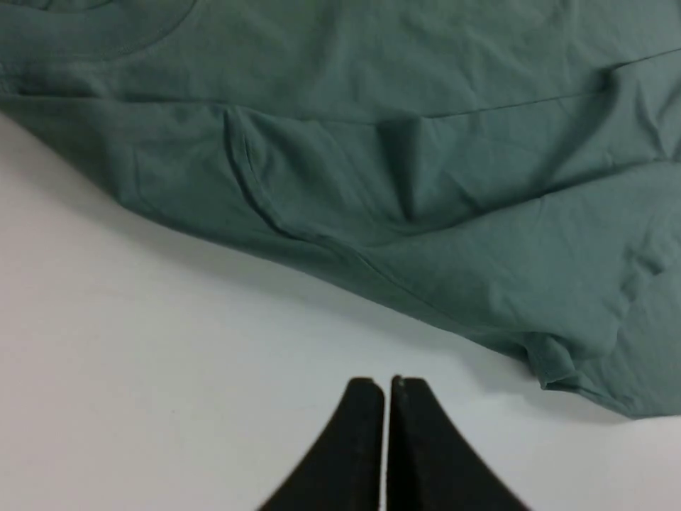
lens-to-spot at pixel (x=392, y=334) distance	34 cm.
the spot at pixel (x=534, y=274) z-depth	38 cm.
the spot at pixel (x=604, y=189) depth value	44 cm.
